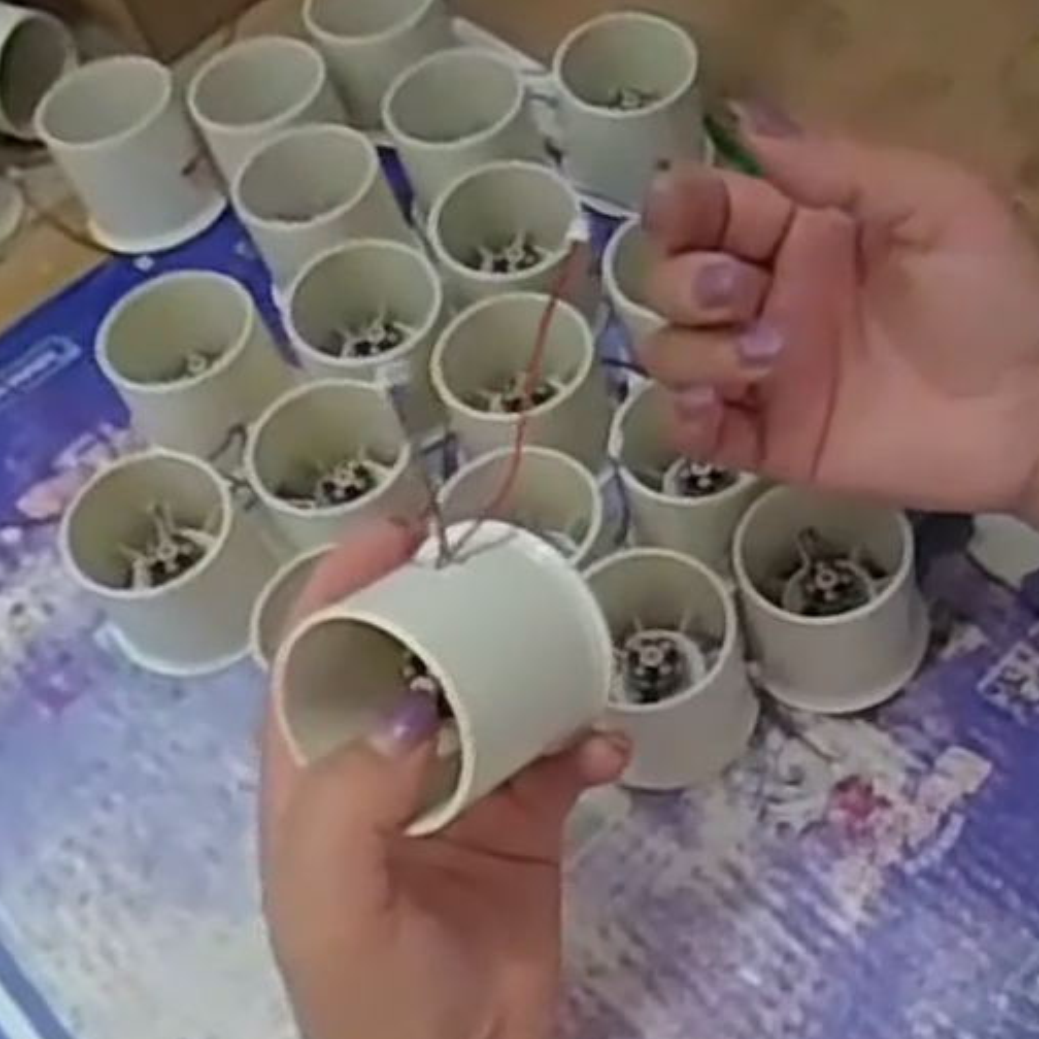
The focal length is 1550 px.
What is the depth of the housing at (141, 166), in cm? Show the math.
Endpoints: (88, 61), (172, 248)
Physical size ≈ 7.8 cm
Size in the image = √((172 − 88)² + (248 − 61)²) = 205 px
Depth = focal length × physical size / size in the image = 1550 × 7.8 / 205 = 59.0 cm
